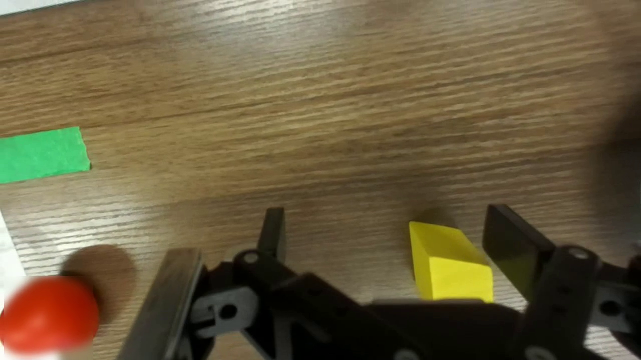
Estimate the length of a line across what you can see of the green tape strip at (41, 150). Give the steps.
Real span ≈ 2.4 cm
Edge pixels: (39, 132), (46, 177)
Apparent span = √((46 − 39)² + (177 − 132)²) = 46 px
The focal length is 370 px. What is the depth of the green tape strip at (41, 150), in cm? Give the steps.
Depth = focal length × real span / apparent span = 370 × 2.4 / 46 = 19.3 cm
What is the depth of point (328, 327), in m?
0.08
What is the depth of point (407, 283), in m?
0.21
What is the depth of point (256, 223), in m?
0.20
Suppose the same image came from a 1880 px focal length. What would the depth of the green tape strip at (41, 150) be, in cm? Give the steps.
Depth = focal length × real span / apparent span = 1880 × 2.4 / 46 = 98.1 cm
